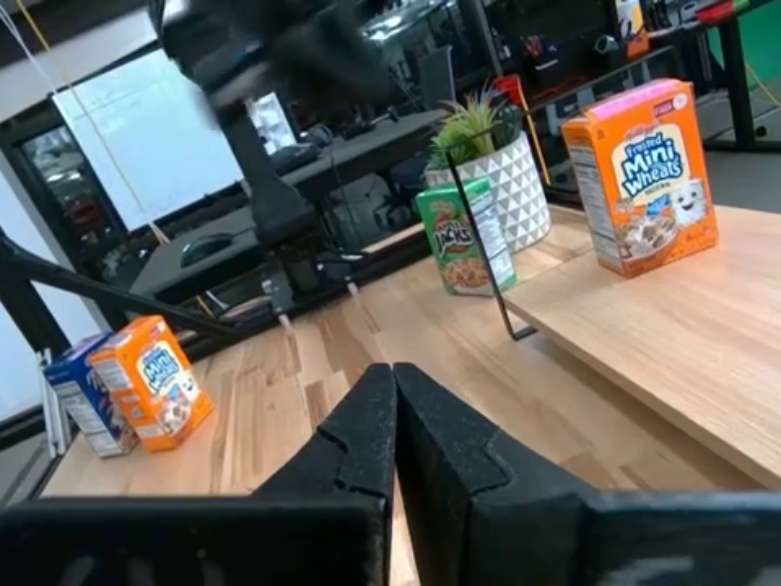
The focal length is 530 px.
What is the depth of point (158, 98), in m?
2.629
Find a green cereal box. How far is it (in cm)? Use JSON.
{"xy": [446, 222], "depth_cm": 57.8}
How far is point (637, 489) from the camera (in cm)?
28.9
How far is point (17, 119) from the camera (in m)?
2.770
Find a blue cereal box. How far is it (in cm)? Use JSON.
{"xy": [74, 381], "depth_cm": 54.8}
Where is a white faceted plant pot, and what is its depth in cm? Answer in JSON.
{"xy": [505, 168], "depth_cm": 62.0}
